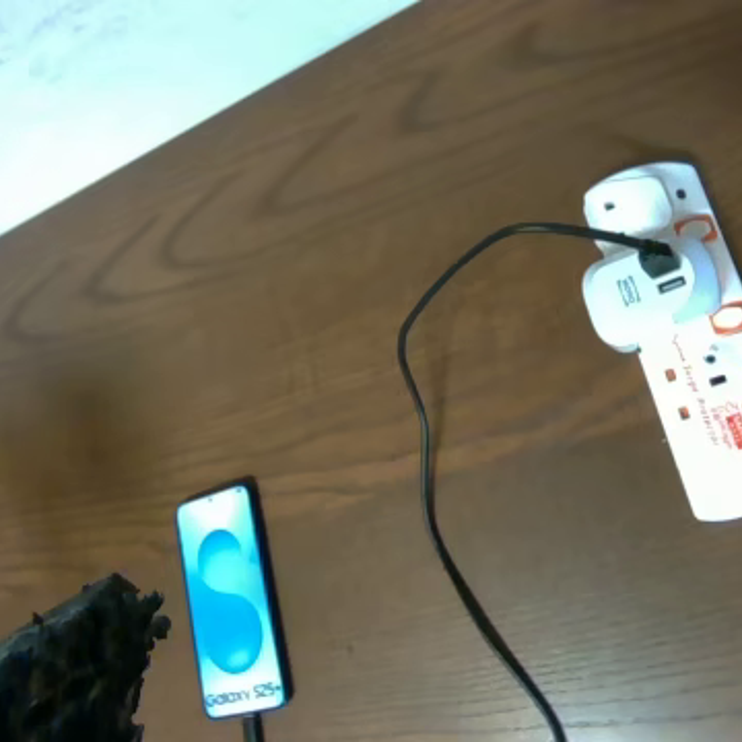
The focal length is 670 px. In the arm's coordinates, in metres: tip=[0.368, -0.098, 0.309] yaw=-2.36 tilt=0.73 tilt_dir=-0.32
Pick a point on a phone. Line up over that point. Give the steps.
Phone: pixel (221, 528)
Where the gripper would land: (662, 538)
Gap right in the picture: about -0.313 m
Gap up in the picture: about 0.000 m
Picture right, in the arm's axes = (cos(yaw), sin(yaw)) = (cos(-2.36), sin(-2.36)) = (-0.710, -0.704)
Picture up, in the arm's axes = (-sin(yaw), cos(yaw)) = (0.704, -0.710)
Move = gap right * picture right + gap up * picture up = -0.313 * (-0.710, -0.704) + 0.000 * (0.704, -0.710) = (0.222, 0.220) m
Goal = tip + move = (0.368, -0.098) + (0.222, 0.220) = (0.590, 0.122) m
Length of the move = sqrt(0.222^2 + 0.220^2) = 0.313 m
Lined up to begin with (within 0.02 m)? 0.313 >= 0.02, so no
